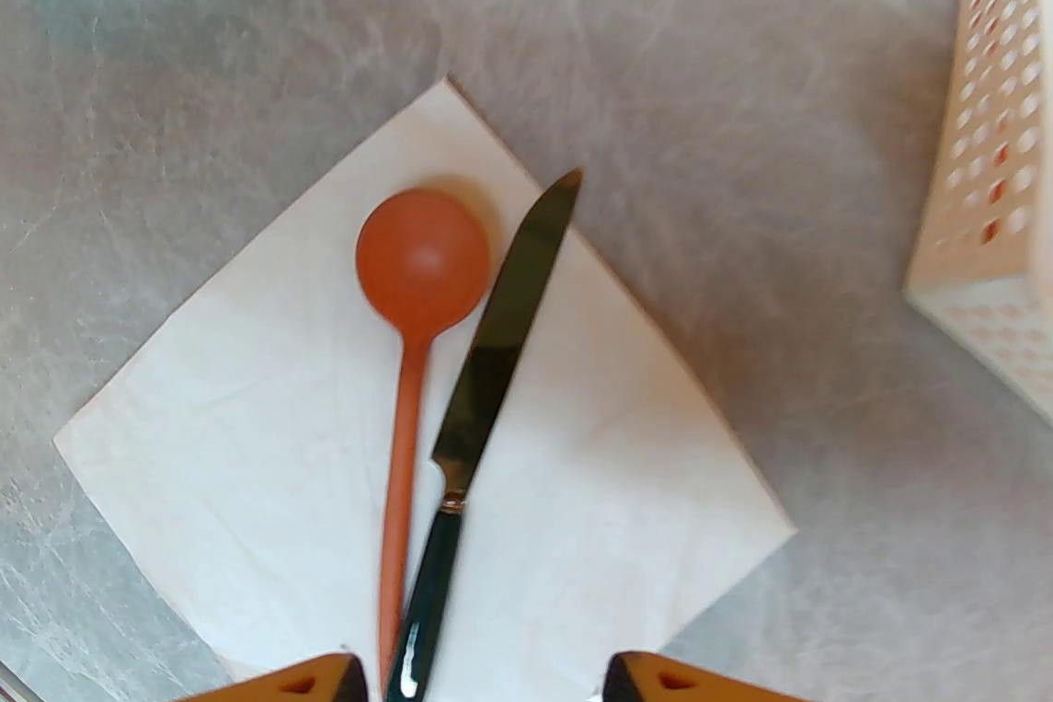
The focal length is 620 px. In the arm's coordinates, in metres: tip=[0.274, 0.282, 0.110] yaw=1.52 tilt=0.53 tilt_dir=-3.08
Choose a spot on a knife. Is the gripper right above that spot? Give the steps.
Knife: pixel (523, 277)
Where the gripper would land: (503, 526)
Offset right in the picture: about 0.008 m
Offset up in the picture: about 0.079 m
Picture right, in the arm's axes = (cos(yaw), sin(yaw)) = (cos(1.52), sin(1.52)) = (0.051, 0.999)
Picture up, in the arm's axes = (-sin(yaw), cos(yaw)) = (-0.999, 0.051)
Move = offset right * picture right + offset up * picture up = 0.008 * (0.051, 0.999) + 0.079 * (-0.999, 0.051) = (-0.079, 0.012) m
Goal = tip + move = (0.274, 0.282) + (-0.079, 0.012) = (0.195, 0.294) m
Distance to move = sqrt((-0.079)^2 + 0.012^2) = 0.080 m
Lined up (within 0.02 m)? 0.080 >= 0.02, so no
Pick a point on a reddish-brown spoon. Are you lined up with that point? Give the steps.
Reddish-brown spoon: pixel (421, 260)
Where the gripper would land: (503, 526)
Offset right in the picture: about -0.022 m
Offset up in the picture: about 0.082 m
Picture right, in the arm's axes = (cos(yaw), sin(yaw)) = (cos(1.52), sin(1.52)) = (0.051, 0.999)
Picture up, in the arm's axes = (-sin(yaw), cos(yaw)) = (-0.999, 0.051)
Move = offset right * picture right + offset up * picture up = -0.022 * (0.051, 0.999) + 0.082 * (-0.999, 0.051) = (-0.083, -0.018) m
Goal = tip + move = (0.274, 0.282) + (-0.083, -0.018) = (0.191, 0.264) m
Distance to move = sqrt((-0.083)^2 + (-0.018)^2) = 0.085 m
Lined up (within 0.02 m)? 0.085 >= 0.02, so no
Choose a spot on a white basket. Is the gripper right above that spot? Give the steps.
White basket: pixel (981, 263)
Where the gripper would land: (503, 526)
Offset right in the picture: about 0.141 m
Offset up in the picture: about 0.075 m
Picture right, in the arm's axes = (cos(yaw), sin(yaw)) = (cos(1.52), sin(1.52)) = (0.051, 0.999)
Picture up, in the arm's axes = (-sin(yaw), cos(yaw)) = (-0.999, 0.051)
Move = offset right * picture right + offset up * picture up = 0.141 * (0.051, 0.999) + 0.075 * (-0.999, 0.051) = (-0.068, 0.145) m
Goal = tip + move = (0.274, 0.282) + (-0.068, 0.145) = (0.206, 0.427) m
Distance to move = sqrt((-0.068)^2 + 0.145^2) = 0.160 m
Lined up (within 0.02 m)? 0.160 >= 0.02, so no
